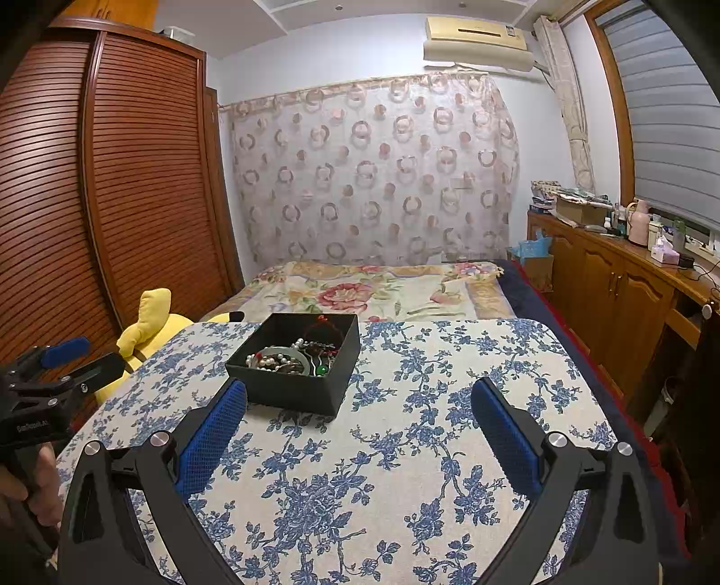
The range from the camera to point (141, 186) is 30 in.
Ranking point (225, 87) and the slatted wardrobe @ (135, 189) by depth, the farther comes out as point (225, 87).
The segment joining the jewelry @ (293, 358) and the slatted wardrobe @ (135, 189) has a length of 39 in.
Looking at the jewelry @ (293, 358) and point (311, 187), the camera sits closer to the jewelry @ (293, 358).
